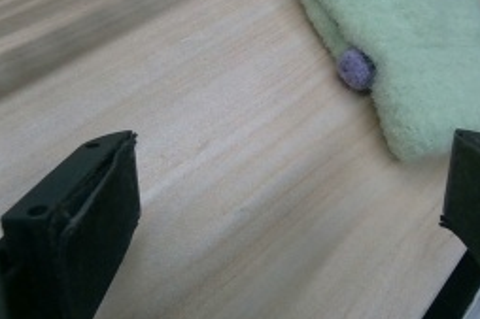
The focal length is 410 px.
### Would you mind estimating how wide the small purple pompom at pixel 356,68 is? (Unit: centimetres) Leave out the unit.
1.5

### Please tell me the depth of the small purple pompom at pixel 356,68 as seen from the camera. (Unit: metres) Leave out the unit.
0.146

